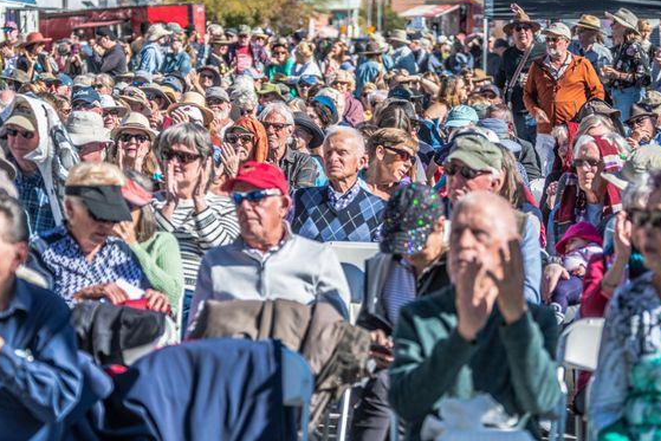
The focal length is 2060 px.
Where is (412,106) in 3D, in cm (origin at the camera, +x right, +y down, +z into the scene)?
(75, -104, 1882)

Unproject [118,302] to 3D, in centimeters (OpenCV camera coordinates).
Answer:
(-83, 32, 810)

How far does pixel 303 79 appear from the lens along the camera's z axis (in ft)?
94.6

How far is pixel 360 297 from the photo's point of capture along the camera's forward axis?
31.0ft

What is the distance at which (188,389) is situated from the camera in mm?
7060

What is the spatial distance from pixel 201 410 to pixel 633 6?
69.4 feet

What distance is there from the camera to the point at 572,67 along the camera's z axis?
21688 mm

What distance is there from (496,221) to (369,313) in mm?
2152

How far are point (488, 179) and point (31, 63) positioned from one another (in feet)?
85.6

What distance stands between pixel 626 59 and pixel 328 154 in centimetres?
1318

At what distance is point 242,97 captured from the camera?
21224mm

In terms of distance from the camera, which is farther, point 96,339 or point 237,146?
point 237,146

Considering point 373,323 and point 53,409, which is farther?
point 373,323

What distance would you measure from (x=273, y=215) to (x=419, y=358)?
2.35m

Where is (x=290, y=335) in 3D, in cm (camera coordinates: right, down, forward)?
(-15, 43, 767)

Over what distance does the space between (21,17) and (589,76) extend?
32.6 metres

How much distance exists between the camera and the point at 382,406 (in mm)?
8636

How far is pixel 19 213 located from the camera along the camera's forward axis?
693cm

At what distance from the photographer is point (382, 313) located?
8.16 metres

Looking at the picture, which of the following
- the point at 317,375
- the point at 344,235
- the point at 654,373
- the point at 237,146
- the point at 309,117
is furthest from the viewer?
the point at 309,117

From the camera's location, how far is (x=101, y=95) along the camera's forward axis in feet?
68.6

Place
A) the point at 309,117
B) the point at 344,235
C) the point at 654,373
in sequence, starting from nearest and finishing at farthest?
the point at 654,373
the point at 344,235
the point at 309,117

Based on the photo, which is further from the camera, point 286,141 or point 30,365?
point 286,141
